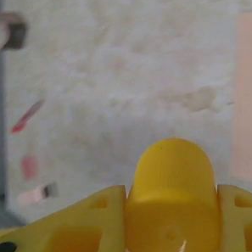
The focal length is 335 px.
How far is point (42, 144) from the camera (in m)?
0.60
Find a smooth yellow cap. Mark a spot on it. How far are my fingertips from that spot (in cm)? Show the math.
Where the fingertips would meet: at (164, 206), depth ≈ 9.3 cm
Smooth yellow cap: at (172, 204), depth ≈ 7.7 cm
Forward = object depth - fingertip depth = 7.7 - 9.3 = -1.6 cm
Right of the fingertips ≈ 0.2 cm
Down from the fingertips ≈ -0.6 cm
Distance = sqrt(forward^2 + right^2 + down^2) = sqrt((-1.6)^2 + 0.2^2 + (-0.6)^2) = 1.7 cm
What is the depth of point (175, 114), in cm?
38.4
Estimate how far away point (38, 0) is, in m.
0.59
